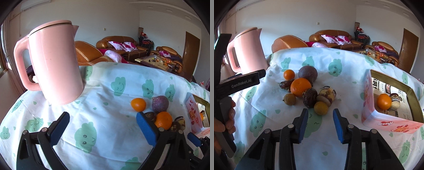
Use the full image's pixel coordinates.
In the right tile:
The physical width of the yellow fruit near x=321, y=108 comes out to 2.7 centimetres.
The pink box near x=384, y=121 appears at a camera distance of 9.7 centimetres.
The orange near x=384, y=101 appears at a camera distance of 13.3 centimetres.
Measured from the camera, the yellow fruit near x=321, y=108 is 14.0 centimetres away.
